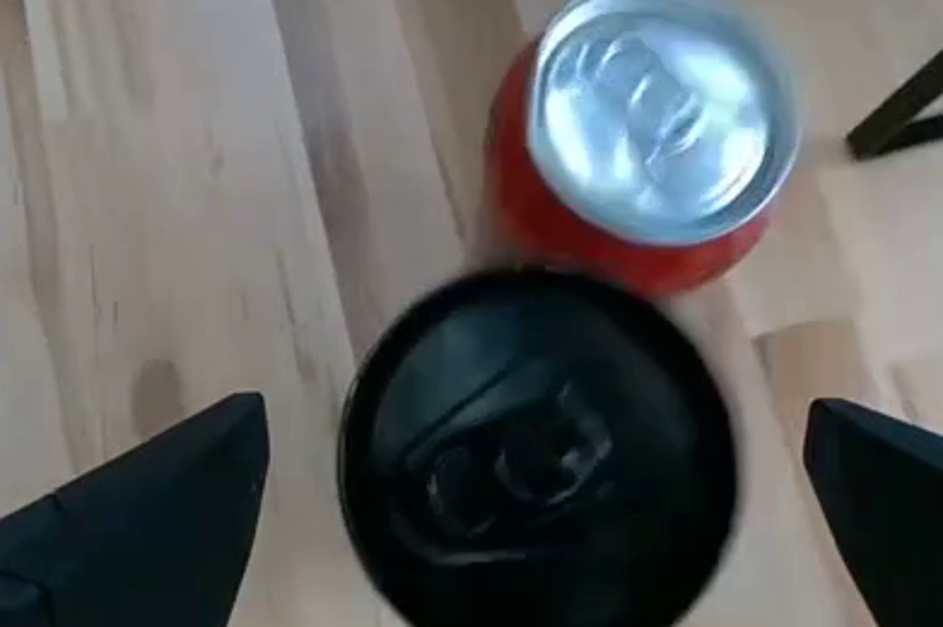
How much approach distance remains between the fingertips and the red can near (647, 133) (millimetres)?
Roughly 56 mm ahead of the tips.
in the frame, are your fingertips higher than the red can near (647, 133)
No.
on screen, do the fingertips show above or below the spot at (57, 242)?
The fingertips appear below the spot at (57, 242) in the picture.
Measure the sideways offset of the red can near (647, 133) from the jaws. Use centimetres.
Best guess: 2.1 cm right.
